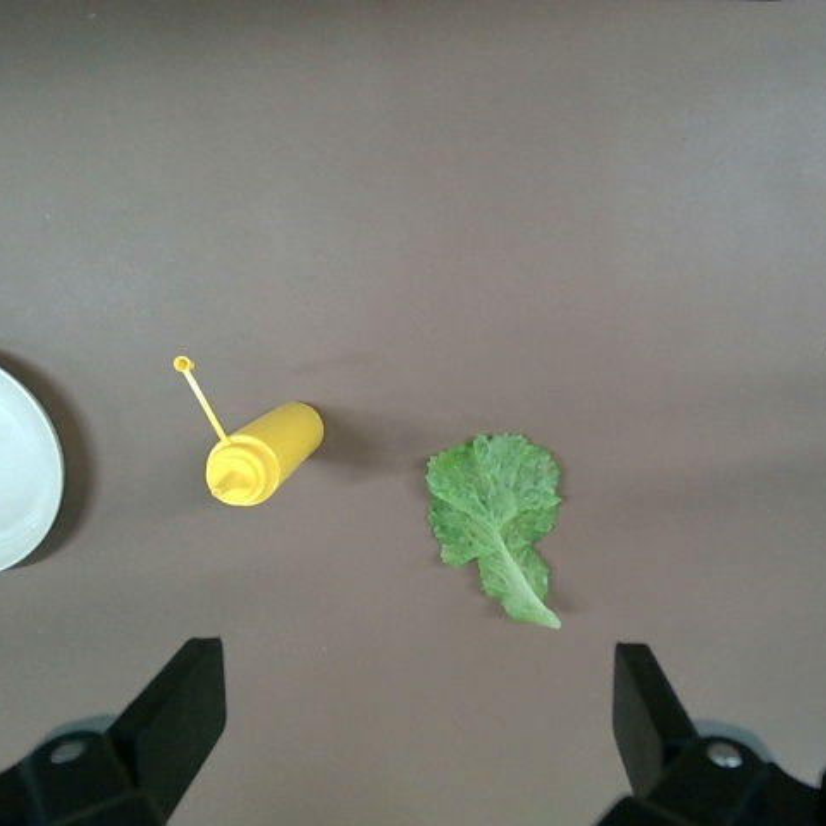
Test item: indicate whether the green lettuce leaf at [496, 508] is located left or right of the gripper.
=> right
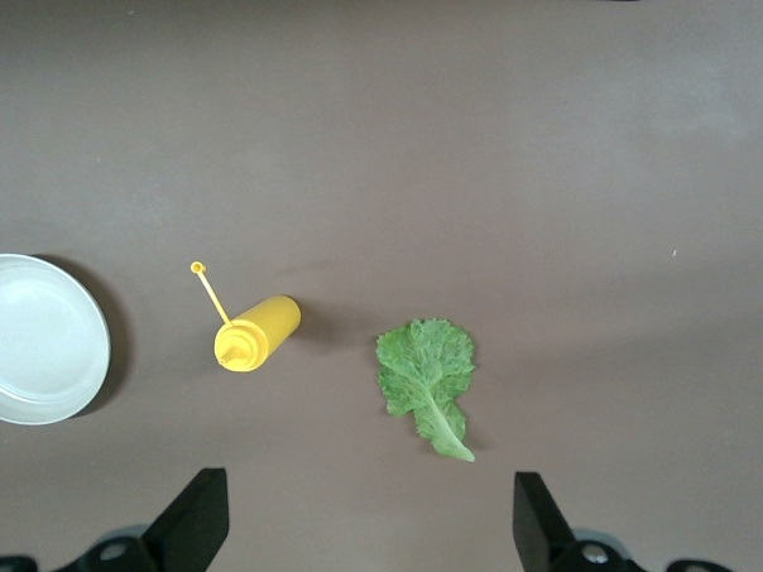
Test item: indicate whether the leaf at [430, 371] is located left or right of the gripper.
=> right
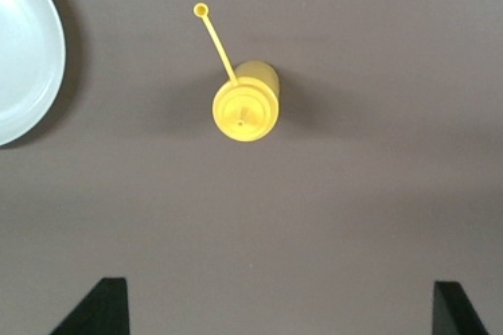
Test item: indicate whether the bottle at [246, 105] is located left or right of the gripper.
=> left
